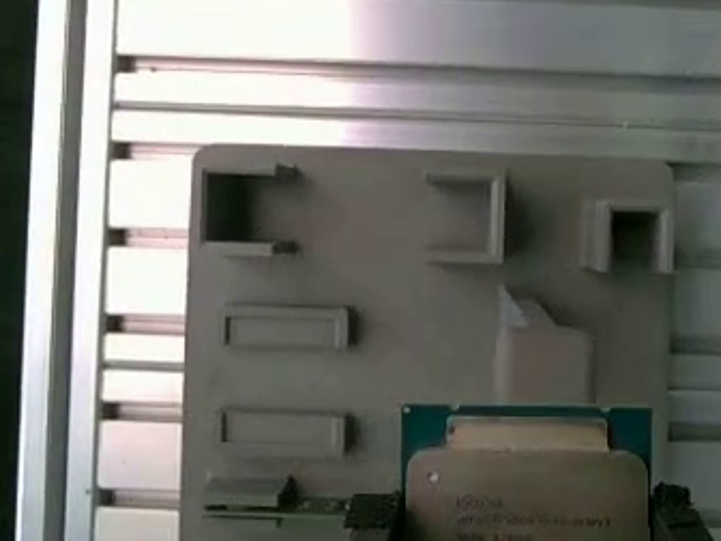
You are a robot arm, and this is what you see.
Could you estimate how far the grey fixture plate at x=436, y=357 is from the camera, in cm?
around 38.7 cm
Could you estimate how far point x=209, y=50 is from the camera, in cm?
around 39.7 cm
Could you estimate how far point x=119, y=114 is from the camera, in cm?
around 40.5 cm
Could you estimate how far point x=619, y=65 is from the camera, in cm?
around 37.4 cm
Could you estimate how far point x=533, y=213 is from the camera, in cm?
around 37.7 cm
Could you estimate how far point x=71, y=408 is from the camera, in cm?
around 41.6 cm
